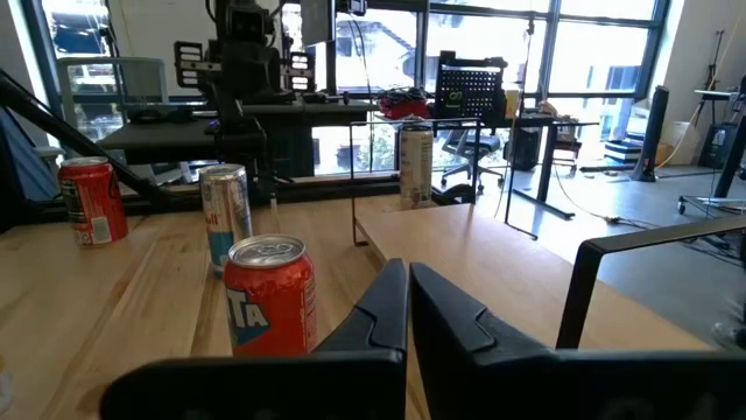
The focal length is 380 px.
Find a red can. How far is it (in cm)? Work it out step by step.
Position in the image: (89, 186)
Edge pixels: (82, 157), (103, 243)
Apparent span = √((103 − 82)² + (243 − 157)²) = 89 px
Physical span ≈ 12.3 cm
Distance = focal length × physical span ÷ apparent span = 380 × 12.3 ÷ 89 = 52.5 cm
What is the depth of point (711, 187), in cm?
390.5
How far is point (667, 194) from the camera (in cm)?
369.5
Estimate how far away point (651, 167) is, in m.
3.949
